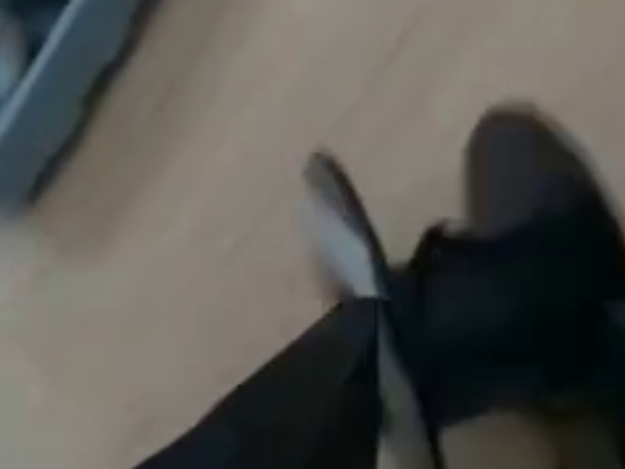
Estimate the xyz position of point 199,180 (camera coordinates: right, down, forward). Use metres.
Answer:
(-0.027, -0.014, 0.216)

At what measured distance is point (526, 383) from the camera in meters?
0.128

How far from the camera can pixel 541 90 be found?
7.02 inches

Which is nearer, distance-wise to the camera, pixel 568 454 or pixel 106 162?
pixel 568 454

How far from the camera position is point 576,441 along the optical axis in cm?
15.7

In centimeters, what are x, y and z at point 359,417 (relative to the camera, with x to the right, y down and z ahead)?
(0.5, 1.9, 8.9)

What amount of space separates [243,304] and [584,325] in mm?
94

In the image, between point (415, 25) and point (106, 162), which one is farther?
point (106, 162)

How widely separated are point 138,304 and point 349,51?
0.262 ft

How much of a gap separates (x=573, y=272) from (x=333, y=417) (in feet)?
0.206

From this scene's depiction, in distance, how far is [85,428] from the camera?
21.3 cm

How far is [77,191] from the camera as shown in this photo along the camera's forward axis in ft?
0.766

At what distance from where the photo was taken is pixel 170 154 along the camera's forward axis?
0.222 m

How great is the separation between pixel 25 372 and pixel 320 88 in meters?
0.104

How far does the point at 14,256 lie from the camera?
0.781 feet

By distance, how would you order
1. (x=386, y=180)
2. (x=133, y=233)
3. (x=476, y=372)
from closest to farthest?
(x=476, y=372)
(x=386, y=180)
(x=133, y=233)

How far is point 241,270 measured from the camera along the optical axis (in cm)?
20.3

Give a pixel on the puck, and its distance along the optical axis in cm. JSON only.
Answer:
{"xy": [544, 225], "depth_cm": 12.9}
